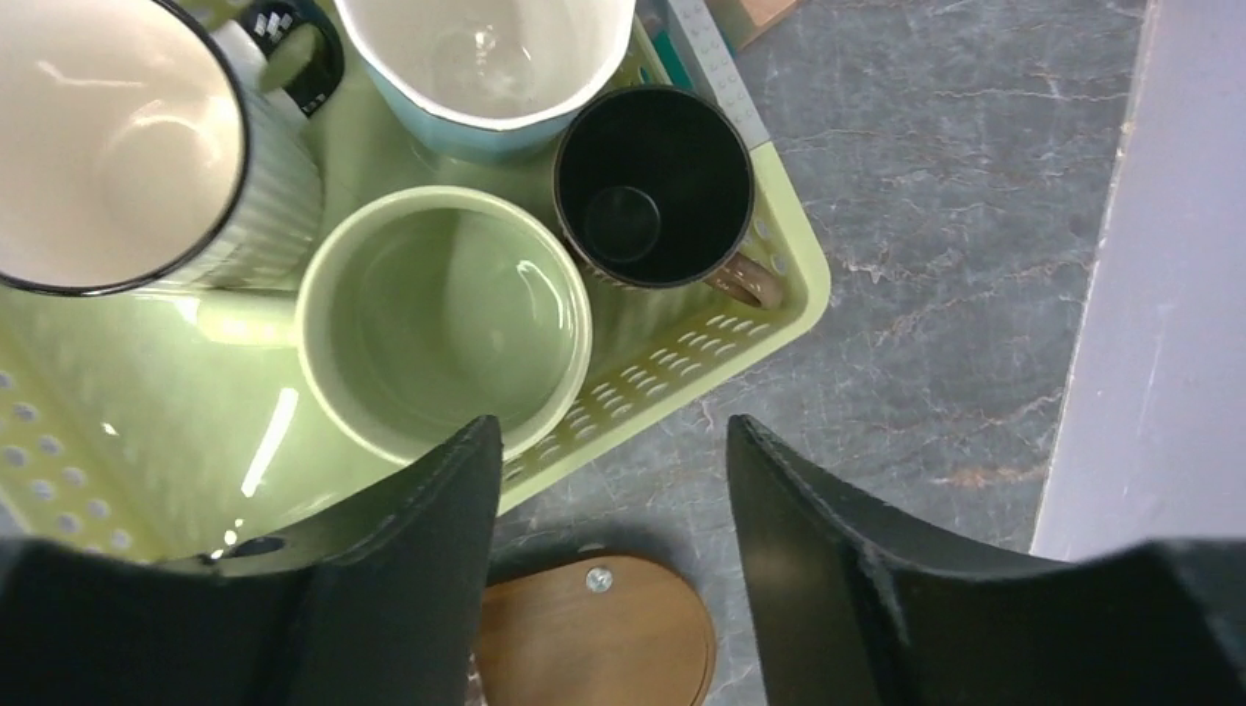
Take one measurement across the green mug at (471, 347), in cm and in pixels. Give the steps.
Real size ≈ 9.0 cm
Endpoints: (323, 244), (565, 413)
Apparent size = √((565 − 323)² + (413 − 244)²) = 295 px
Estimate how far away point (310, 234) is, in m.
0.256
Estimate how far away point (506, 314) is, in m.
0.283
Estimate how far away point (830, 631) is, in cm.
7.6
